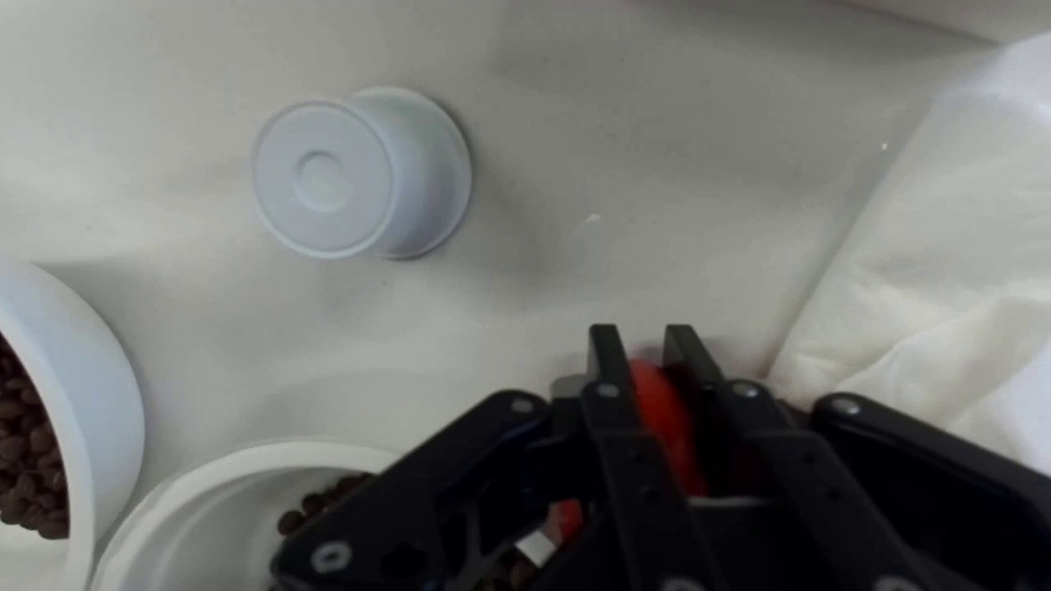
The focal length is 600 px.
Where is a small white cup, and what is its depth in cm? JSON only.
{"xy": [363, 161], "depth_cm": 13.5}
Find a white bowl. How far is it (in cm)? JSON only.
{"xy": [60, 337], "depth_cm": 16.5}
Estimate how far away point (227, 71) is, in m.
0.18
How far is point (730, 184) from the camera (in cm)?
16.7
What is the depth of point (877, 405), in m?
0.12
